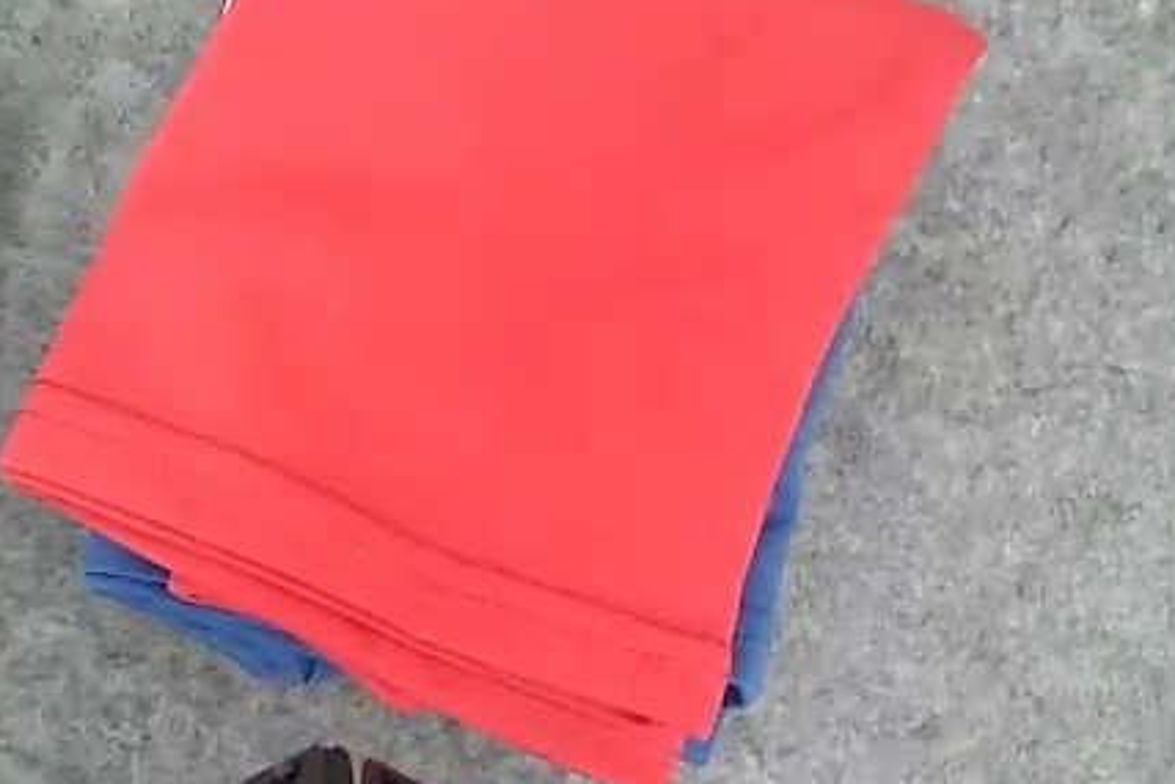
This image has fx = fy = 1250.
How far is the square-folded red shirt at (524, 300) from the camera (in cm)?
23.2
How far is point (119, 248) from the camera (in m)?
0.228
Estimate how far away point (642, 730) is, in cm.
22.7
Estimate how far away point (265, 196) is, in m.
0.228
